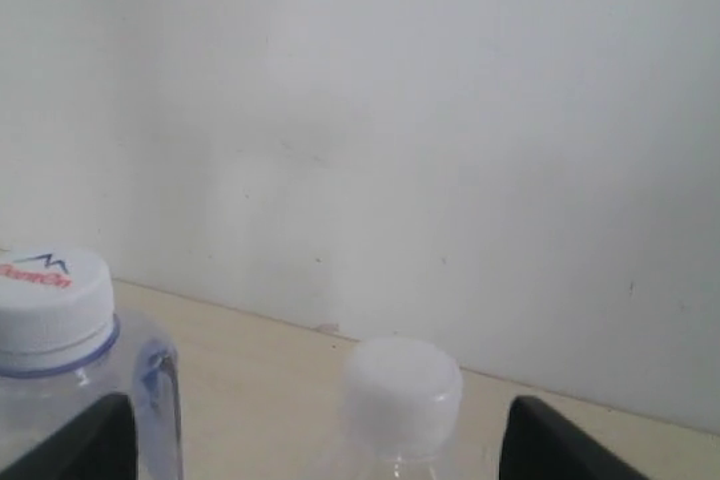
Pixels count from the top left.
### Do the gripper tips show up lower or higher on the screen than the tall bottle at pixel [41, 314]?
Lower.

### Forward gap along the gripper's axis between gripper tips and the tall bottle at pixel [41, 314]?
Approximately 3.5 centimeters.

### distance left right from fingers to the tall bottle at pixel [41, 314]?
6.4 centimeters left.

